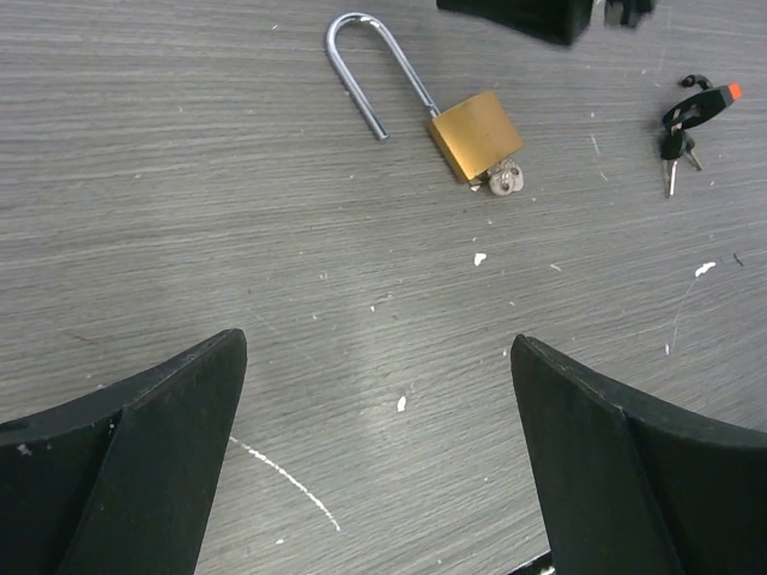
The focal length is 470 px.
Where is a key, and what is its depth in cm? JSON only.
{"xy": [675, 143], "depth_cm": 38.6}
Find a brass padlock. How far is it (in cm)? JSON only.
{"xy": [475, 134], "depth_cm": 29.6}
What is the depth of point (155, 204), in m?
0.230
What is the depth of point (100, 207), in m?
0.219
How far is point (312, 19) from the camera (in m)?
0.280
